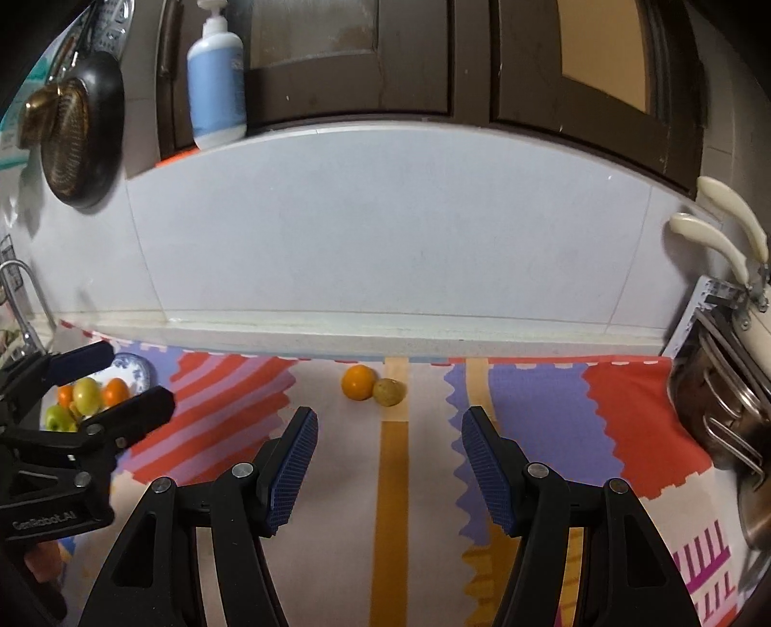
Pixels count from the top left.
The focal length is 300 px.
Input: Tapping the plate near 136,369 on its left edge sends it which way, toward the centre or away from the centre of the image?
Output: toward the centre
Input: Is a rightward sweep from the image centre the one that risks meeting the plate near 136,369?
Output: no
